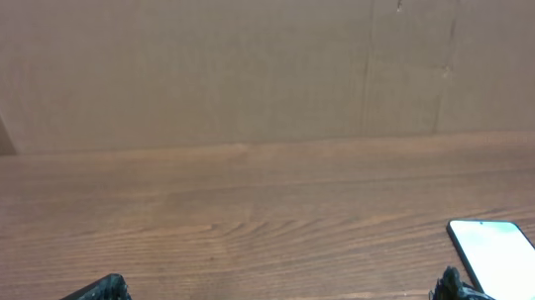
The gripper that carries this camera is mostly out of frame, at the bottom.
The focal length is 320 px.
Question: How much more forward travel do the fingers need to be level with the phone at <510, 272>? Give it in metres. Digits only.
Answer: 0.165

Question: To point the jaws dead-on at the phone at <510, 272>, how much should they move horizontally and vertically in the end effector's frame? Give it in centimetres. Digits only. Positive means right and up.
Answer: [21.6, -14.4]

